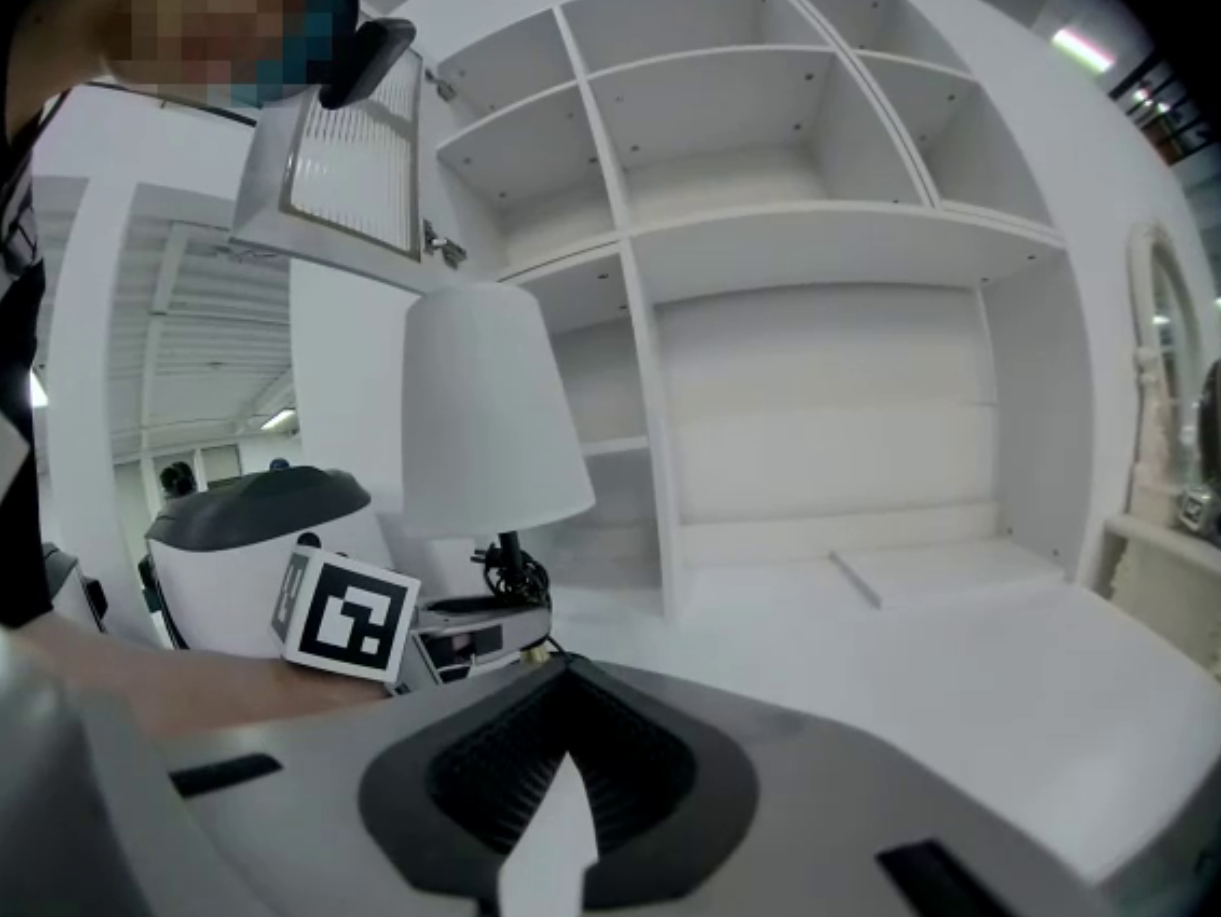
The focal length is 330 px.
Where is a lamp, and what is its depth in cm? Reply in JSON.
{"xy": [488, 443], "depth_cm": 20.5}
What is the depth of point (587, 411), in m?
0.65
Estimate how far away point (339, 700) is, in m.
0.14
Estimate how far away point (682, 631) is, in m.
0.42
